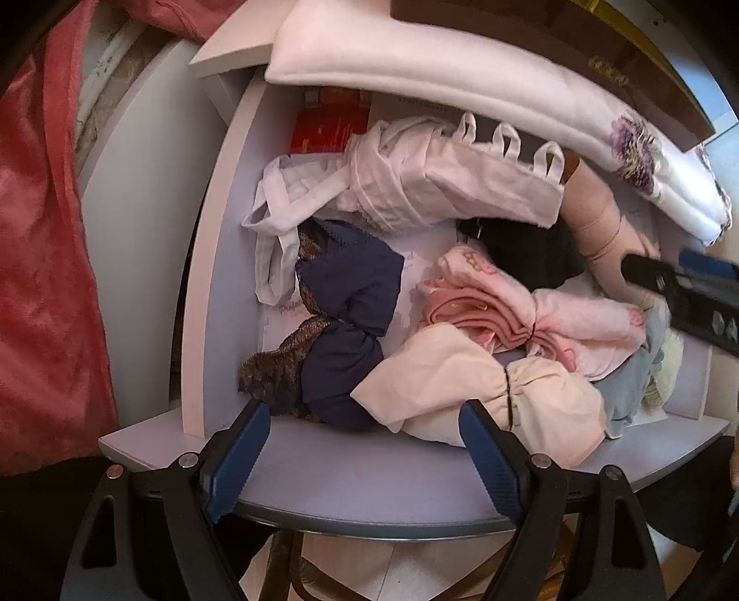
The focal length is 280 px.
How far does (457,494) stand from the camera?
0.111 m

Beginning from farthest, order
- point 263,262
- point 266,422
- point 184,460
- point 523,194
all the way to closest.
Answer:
point 263,262
point 523,194
point 266,422
point 184,460

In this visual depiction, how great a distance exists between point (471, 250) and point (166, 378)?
0.934 ft

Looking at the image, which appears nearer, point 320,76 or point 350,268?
point 320,76

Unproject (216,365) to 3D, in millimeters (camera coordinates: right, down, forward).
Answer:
(-92, 30, 159)

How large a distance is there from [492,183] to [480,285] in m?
0.071

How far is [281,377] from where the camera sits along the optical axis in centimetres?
18.5

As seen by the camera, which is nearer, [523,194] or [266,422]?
[266,422]

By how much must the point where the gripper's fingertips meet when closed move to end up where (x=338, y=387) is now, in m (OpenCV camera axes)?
(-0.016, 0.010, 0.049)

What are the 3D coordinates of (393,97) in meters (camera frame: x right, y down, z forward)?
(0.030, -0.214, 0.214)

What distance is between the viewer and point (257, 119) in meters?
0.155

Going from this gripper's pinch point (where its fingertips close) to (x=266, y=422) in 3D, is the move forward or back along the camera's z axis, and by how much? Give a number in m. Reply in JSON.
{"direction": "back", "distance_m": 0.029}

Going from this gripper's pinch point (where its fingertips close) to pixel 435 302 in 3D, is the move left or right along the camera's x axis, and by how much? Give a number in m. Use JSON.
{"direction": "right", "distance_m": 0.051}

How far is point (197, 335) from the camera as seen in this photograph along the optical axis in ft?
0.476

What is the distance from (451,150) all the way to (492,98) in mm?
46

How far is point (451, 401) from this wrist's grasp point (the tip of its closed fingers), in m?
0.052

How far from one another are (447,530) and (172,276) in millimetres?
261

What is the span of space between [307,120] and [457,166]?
160mm

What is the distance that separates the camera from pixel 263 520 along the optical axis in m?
0.093

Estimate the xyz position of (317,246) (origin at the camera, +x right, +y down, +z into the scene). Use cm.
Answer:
(-3.3, -5.2, 20.1)

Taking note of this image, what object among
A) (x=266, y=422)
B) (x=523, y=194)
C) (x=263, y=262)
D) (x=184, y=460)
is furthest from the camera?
(x=263, y=262)

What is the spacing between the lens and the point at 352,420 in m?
0.182

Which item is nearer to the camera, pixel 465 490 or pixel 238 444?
pixel 238 444

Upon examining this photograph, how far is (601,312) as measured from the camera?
0.165m

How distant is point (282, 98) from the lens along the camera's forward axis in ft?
0.591

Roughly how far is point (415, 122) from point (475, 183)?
6.7 cm

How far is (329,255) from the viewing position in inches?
7.44
